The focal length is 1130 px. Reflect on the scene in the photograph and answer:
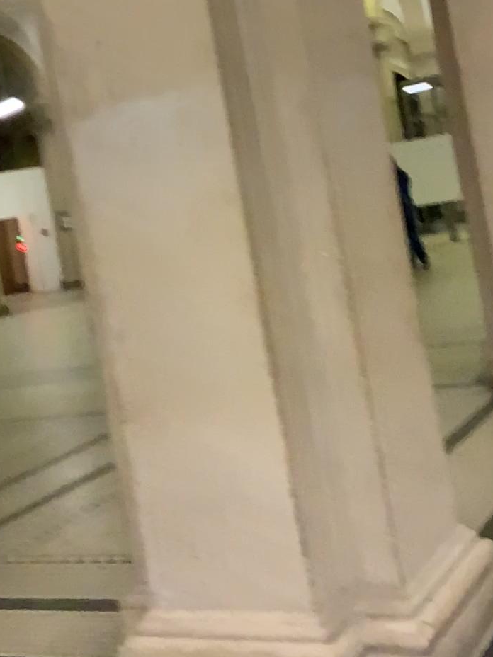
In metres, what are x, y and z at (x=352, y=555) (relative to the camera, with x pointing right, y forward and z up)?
(0.29, 3.23, -0.62)

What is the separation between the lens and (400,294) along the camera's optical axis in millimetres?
3436

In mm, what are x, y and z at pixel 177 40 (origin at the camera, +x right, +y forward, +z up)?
(-191, 3070, 797)

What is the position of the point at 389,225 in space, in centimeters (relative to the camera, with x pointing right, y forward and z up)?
(44, 346, 31)

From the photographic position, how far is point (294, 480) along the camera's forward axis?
318 centimetres

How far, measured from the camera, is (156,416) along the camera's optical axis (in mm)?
3326

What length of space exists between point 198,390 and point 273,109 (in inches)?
32.3

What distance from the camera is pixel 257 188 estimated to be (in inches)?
125

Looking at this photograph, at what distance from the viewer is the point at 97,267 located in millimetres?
3468

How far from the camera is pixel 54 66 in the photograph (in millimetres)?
3313

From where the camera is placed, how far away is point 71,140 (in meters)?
3.42

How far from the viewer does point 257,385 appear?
3158 millimetres

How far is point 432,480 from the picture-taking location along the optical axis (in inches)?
133
